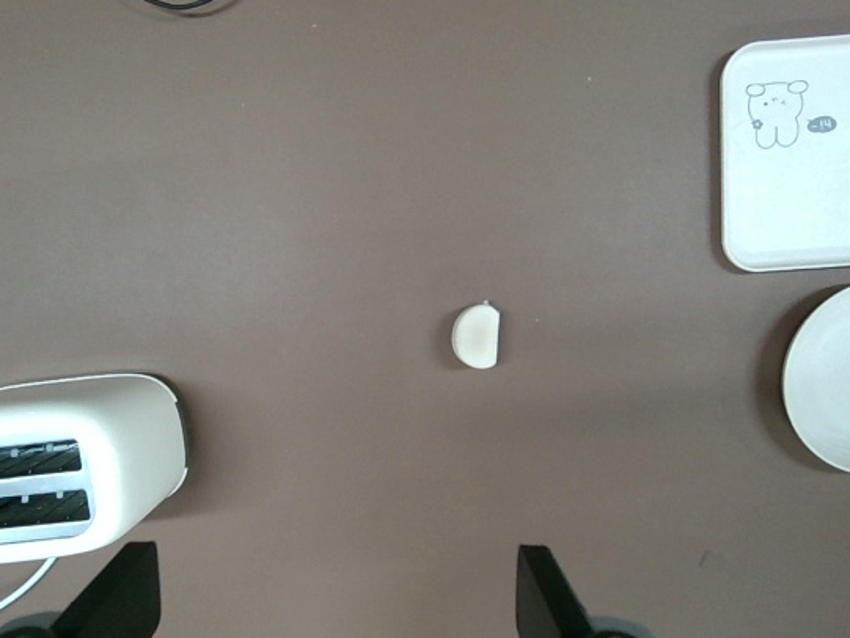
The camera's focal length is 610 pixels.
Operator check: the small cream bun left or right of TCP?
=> right
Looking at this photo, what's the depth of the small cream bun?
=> roughly 589 millimetres
